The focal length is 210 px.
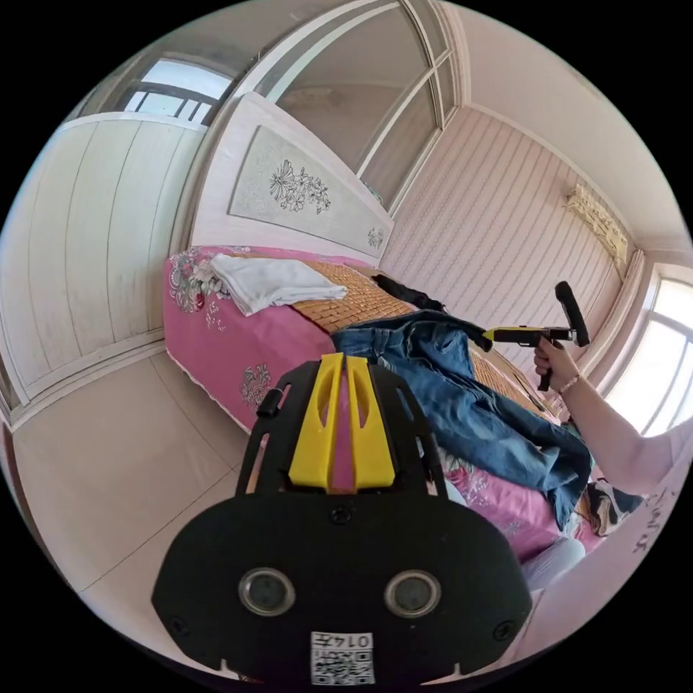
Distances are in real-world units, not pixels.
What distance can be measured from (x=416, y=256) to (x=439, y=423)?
2711mm

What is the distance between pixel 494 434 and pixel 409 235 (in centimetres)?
277.3

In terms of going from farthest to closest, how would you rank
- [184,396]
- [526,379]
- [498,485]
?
1. [526,379]
2. [184,396]
3. [498,485]

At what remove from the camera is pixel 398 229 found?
257.7 cm

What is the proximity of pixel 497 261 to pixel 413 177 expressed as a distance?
1.62m

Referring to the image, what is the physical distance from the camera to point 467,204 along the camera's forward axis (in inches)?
81.85

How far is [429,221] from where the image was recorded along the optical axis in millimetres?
2373

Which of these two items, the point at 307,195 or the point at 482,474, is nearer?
the point at 482,474

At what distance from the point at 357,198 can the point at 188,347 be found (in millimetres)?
1651

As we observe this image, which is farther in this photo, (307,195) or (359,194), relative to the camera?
(359,194)

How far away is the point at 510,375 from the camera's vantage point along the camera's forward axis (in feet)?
5.25

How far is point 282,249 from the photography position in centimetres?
109.3

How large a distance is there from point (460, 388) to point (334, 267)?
111.7 centimetres

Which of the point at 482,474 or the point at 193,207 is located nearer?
the point at 482,474

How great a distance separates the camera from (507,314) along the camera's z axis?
2299 millimetres

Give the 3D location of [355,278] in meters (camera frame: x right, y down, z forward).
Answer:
(0.067, -0.486, 1.414)

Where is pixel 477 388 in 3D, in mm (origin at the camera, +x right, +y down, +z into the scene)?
(447, 138, 607)

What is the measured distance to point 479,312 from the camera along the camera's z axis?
2.47m

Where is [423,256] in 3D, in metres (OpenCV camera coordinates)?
(1.048, -1.248, 2.563)

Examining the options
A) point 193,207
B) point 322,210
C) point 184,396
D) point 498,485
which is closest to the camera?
point 498,485

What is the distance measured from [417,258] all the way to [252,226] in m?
2.36

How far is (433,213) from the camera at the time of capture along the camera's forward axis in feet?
7.59

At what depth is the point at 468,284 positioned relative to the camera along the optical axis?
2429mm
